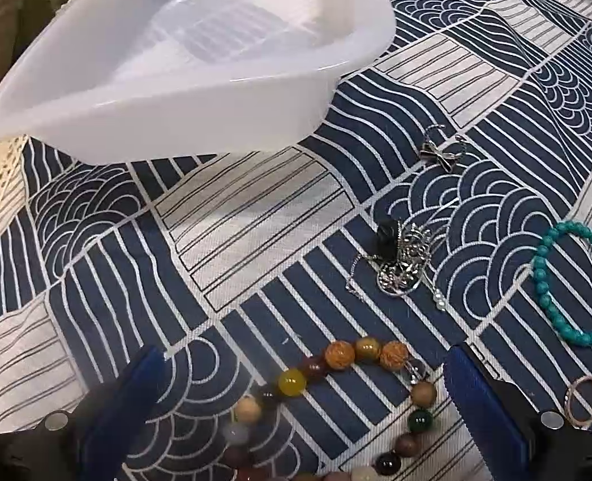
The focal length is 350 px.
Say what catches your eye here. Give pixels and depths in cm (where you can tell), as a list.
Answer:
- copper ring (585, 396)
- turquoise bracelet (577, 288)
- multicolour bead bracelet (331, 416)
- bow charm (440, 156): 15.8 cm
- translucent plastic tray (200, 43): 22.5 cm

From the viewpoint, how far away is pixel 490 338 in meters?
0.121

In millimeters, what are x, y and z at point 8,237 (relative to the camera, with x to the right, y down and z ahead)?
(-185, -3, 168)

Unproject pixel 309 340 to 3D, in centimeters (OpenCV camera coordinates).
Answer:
(0.5, 3.8, 13.0)

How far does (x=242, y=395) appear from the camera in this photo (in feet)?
0.406

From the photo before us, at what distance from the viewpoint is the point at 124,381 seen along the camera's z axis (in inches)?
3.32

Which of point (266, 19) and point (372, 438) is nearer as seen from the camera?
point (372, 438)

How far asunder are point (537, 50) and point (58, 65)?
1.133ft

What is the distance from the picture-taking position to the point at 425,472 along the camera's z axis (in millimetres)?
104

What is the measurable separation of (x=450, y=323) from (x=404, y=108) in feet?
0.375

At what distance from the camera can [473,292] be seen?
0.425 ft

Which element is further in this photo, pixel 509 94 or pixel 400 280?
pixel 509 94

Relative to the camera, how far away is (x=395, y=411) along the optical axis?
11.6cm

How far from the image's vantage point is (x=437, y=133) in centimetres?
16.4

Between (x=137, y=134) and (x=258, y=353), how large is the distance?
10.9 cm

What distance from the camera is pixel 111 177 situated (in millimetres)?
172

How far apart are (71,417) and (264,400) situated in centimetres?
7.4

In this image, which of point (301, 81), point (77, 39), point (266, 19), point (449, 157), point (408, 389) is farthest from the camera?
point (266, 19)
